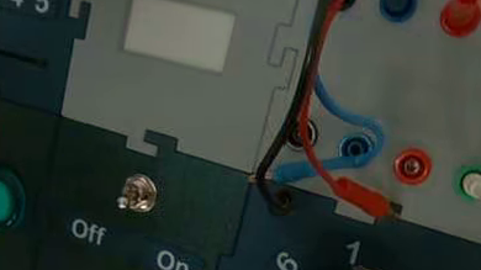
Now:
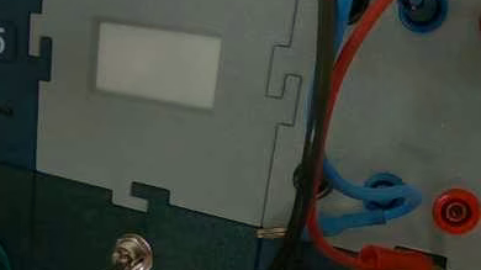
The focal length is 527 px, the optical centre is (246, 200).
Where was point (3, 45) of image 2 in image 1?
[46, 5]
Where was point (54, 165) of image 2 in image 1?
[79, 112]
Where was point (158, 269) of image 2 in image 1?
[160, 206]
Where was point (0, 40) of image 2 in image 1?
[45, 1]
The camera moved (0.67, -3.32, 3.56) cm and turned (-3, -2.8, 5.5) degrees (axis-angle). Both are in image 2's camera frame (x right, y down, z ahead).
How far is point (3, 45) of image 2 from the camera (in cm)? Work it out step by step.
In image 1: (46, 5)
Lens distortion: small
Corrected for the turn = (46, 5) rotated by (3, 2.8, -5.5) degrees = (52, -4)
Shift in x = 52 - 3 = 49 px
Pixels from centre = 52 - 246 = -194 px
Depth = (focal length × move right - pixels from centre × move ahead) / shift = (527 × 0.67 - (-194) × 3.56) / 49 = (353.09 - (-690.64)) / 49 = 1043.73 / 49 = 21.3 cm
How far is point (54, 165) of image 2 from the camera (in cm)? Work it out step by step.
In image 1: (79, 112)
Lens distortion: small
Corrected for the turn = (79, 112) rotated by (3, 2.8, -5.5) degrees = (97, 100)
Shift in y = 100 - 165 = -65 px
Pixels from centre = 100 - 200 = -100 px
Depth = (focal length × move down - pixels from centre × move ahead) / shift = (527 × (-3.32) - (-100) × 3.56) / (-65) = (-1749.64 - (-356)) / (-65) = -1393.64 / (-65) = 21.4 cm
